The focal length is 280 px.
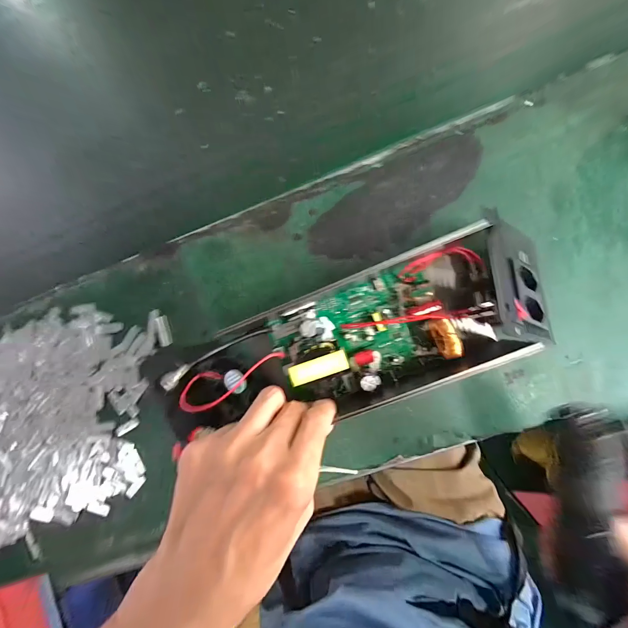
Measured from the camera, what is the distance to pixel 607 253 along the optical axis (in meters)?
0.249

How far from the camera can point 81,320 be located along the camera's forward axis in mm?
304

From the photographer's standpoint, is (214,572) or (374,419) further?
(374,419)

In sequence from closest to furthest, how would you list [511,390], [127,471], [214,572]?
[214,572]
[511,390]
[127,471]

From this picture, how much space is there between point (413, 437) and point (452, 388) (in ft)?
0.195

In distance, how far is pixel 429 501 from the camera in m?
0.338

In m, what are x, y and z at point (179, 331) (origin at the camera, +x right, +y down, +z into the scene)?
(-0.138, 0.018, 0.291)

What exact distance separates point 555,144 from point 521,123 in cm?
3.5

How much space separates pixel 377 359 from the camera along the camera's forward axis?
25.9 cm

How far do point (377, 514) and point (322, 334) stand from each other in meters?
0.253

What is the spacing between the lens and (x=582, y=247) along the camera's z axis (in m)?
0.252

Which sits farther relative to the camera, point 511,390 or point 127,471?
point 127,471

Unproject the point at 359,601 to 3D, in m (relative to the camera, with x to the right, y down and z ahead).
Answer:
(0.043, 0.268, 0.265)

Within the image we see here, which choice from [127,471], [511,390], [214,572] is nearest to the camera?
[214,572]

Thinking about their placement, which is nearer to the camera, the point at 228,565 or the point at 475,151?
the point at 228,565

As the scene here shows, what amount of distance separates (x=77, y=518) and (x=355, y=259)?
38.9 cm

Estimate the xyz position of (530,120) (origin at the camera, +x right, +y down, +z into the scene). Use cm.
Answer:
(19.7, -17.6, 25.8)

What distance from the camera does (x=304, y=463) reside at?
0.514 ft

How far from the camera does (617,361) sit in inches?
9.71

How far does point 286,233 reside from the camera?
28.1 centimetres

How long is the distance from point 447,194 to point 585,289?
0.148 m

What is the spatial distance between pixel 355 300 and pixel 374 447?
0.460ft

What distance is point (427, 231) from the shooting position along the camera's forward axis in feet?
0.867
